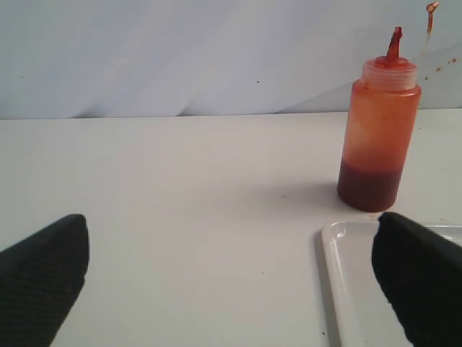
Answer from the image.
- Does dragging the bottle @ [376, 134] leftward take it away from the middle of the image?
- no
- If the robot shifts sideways to the camera's right, does it go away from or toward the white tray @ [339, 254]?
- toward
